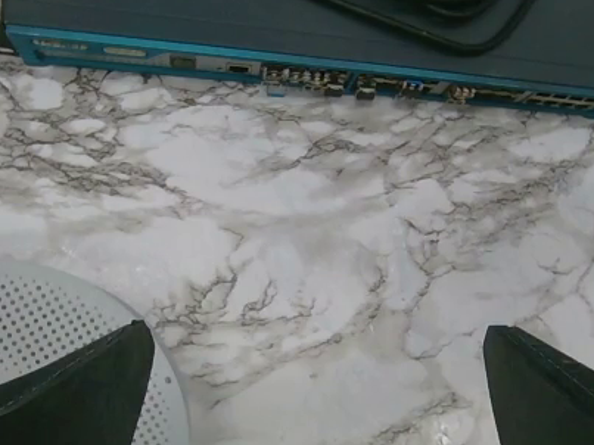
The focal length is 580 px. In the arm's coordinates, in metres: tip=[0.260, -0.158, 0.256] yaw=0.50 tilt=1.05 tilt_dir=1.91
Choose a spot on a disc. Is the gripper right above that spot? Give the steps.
Disc: at (3, 323)
Where the gripper would land: (239, 351)
Offset right in the picture ≈ -0.142 m
Offset up in the picture ≈ 0.016 m
Picture right, in the arm's axes = (cos(yaw), sin(yaw)) = (cos(0.50), sin(0.50)) = (0.878, 0.479)
Picture up, in the arm's axes = (-sin(yaw), cos(yaw)) = (-0.479, 0.878)
Move = offset right × picture right + offset up × picture up = -0.142 × (0.878, 0.479) + 0.016 × (-0.479, 0.878) = (-0.132, -0.054) m
Goal = tip + move = (0.260, -0.158) + (-0.132, -0.054) = (0.128, -0.212) m
Distance to move = √((-0.132)² + (-0.054)²) = 0.143 m
Lined up (within 0.02 m)? 0.143 ≥ 0.02, so no
